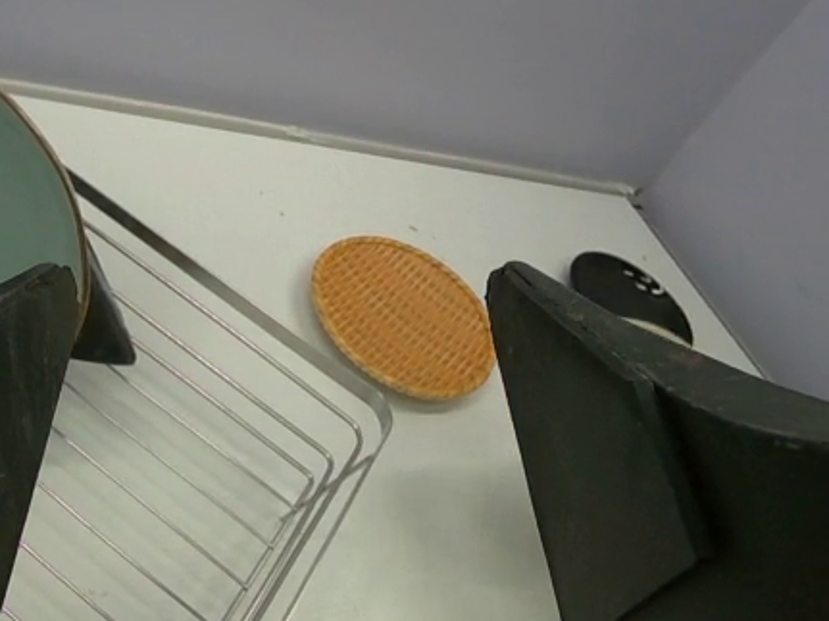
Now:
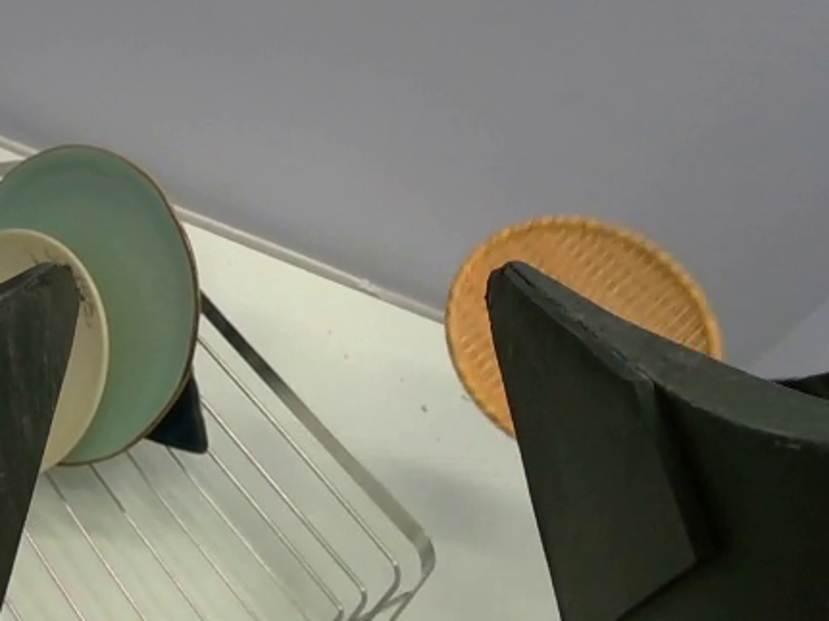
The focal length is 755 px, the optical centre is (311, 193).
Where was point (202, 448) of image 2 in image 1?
[131, 360]
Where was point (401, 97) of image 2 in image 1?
out of view
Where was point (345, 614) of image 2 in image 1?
[315, 481]
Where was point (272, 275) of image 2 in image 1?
[188, 146]
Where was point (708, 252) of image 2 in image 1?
[637, 35]
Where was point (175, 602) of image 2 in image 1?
[138, 514]
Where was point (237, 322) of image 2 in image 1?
[157, 205]
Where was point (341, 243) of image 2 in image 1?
[256, 95]
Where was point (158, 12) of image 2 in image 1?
out of view
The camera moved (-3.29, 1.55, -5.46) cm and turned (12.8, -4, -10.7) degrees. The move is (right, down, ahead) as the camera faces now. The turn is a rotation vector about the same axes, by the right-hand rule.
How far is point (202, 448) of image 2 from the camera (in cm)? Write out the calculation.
Same point in image 1: (131, 360)
Lens distortion: small
With the camera's turn undone = (131, 360) rotated by (-12.8, 4, 10.7) degrees = (129, 509)
Shift in x = 129 - 202 = -73 px
Pixels from centre = 129 - 311 = -182 px
Depth = (focal length · move right - pixels from centre · move ahead) / shift = (755 · (-3.29) - (-182) · (-5.46)) / (-73) = (-2483.95 - 993.72) / (-73) = -3477.67 / (-73) = 47.6 cm
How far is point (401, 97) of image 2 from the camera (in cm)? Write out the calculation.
Same point in image 1: out of view, so can't triangulate
Depth ≈ 78.2 cm
